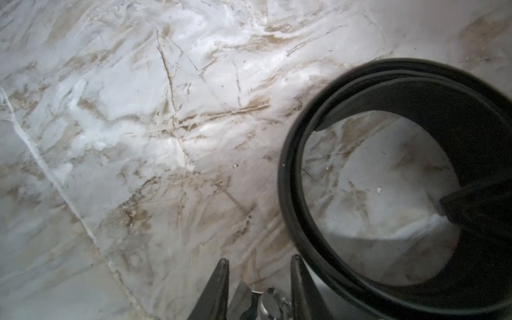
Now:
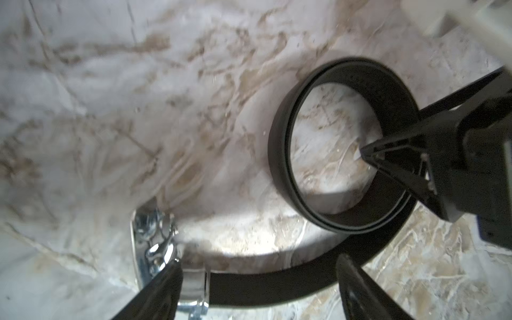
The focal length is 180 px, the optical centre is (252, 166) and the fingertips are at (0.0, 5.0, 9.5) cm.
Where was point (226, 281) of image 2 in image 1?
out of view
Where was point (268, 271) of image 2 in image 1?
out of view
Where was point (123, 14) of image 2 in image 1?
[232, 87]
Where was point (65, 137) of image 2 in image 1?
[175, 191]
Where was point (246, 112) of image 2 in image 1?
[352, 164]
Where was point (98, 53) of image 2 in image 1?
[210, 119]
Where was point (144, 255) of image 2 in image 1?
out of view
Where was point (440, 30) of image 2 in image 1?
out of view
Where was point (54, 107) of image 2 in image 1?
[171, 165]
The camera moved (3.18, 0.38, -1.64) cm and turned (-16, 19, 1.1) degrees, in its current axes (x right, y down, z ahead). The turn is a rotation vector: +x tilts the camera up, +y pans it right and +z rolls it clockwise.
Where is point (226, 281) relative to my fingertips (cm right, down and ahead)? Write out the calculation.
Same point in image 1: out of view, so can't triangulate
Depth ≈ 14.9 cm
Right of the camera ≈ -2.2 cm
Down from the camera ≈ 8.9 cm
From the fingertips = (right, down, depth) − fingertips = (-2.2, 8.9, 14.9) − (0.0, 5.0, 9.5) = (-2.2, 3.9, 5.4) cm
Between the fingers? no
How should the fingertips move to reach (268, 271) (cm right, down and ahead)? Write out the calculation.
Same point in image 1: out of view, so can't triangulate
Depth ≈ 16.7 cm
Right of the camera ≈ 1.5 cm
Down from the camera ≈ 9.2 cm
From the fingertips = (right, down, depth) − fingertips = (1.5, 9.2, 16.7) − (0.0, 5.0, 9.5) = (1.5, 4.2, 7.2) cm
Between the fingers? no
